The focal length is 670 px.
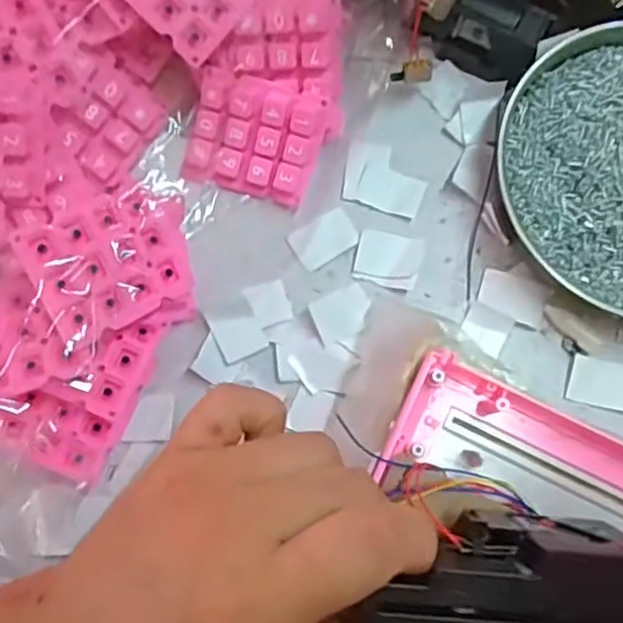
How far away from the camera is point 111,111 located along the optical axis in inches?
11.05

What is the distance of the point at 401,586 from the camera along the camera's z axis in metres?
0.205

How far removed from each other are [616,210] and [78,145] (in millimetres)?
235

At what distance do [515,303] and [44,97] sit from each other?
0.213m

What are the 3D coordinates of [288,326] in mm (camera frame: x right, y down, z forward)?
(-10, 7, 296)

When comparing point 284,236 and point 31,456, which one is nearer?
point 31,456

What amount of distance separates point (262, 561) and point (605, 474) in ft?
0.489

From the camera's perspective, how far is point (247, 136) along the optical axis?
0.295m

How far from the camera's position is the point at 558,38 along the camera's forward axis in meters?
0.300

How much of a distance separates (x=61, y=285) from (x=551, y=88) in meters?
0.231

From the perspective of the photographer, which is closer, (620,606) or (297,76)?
(620,606)

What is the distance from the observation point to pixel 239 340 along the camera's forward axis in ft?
0.958

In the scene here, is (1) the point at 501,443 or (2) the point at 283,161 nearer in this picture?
(1) the point at 501,443

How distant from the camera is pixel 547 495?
25.9 cm

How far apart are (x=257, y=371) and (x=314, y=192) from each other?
0.087 m

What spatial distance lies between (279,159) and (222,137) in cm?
2.7

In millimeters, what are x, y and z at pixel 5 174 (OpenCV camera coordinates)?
(-115, -52, 250)

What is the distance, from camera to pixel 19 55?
25.5 cm

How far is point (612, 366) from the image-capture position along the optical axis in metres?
0.298

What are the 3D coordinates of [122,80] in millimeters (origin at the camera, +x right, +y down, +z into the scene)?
(-82, -100, 287)

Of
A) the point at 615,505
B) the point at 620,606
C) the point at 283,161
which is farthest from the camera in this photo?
the point at 283,161

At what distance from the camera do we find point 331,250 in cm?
30.5

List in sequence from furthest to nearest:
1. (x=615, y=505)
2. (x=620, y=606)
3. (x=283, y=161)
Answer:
1. (x=283, y=161)
2. (x=615, y=505)
3. (x=620, y=606)
